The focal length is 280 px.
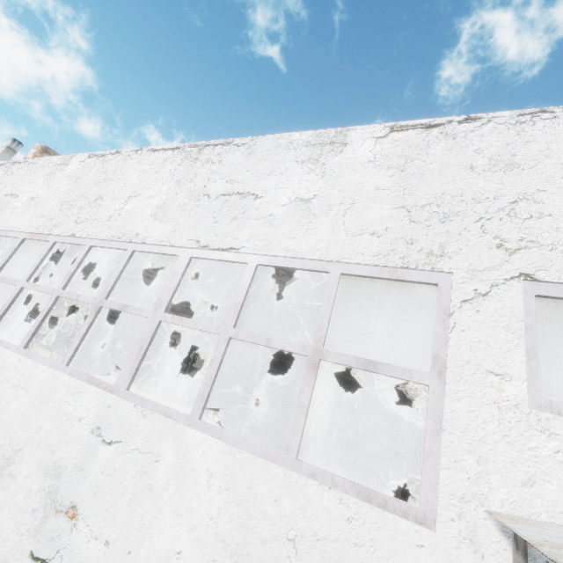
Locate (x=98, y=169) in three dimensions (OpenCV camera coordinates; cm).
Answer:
(-481, -294, 738)

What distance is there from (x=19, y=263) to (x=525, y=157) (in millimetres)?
22375

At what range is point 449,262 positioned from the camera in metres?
3.36

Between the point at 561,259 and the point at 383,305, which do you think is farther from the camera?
the point at 383,305

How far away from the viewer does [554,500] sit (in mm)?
2221

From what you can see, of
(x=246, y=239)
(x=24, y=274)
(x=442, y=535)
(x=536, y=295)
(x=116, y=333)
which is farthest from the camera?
(x=24, y=274)

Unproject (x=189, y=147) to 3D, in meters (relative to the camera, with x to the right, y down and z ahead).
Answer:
(-2.11, -3.08, 6.46)

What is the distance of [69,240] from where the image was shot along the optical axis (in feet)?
20.5

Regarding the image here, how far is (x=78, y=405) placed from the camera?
4066 mm

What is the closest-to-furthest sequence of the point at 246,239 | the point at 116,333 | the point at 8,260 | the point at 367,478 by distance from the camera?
1. the point at 246,239
2. the point at 8,260
3. the point at 367,478
4. the point at 116,333

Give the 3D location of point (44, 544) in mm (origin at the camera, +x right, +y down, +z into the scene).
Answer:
(-2777, 3075, 3297)

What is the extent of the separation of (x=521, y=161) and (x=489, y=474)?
372cm

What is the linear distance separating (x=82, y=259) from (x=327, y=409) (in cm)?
1829

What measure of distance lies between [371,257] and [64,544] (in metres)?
4.98

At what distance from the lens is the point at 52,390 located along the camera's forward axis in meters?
4.35

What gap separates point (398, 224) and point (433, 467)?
2.77 meters

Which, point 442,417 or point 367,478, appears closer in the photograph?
point 442,417

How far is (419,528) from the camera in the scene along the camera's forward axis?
7.82 ft

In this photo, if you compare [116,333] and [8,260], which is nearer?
[8,260]

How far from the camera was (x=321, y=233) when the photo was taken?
4.15 m

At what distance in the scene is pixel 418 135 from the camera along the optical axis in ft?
14.6

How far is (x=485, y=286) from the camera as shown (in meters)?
3.11

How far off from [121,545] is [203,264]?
832 cm
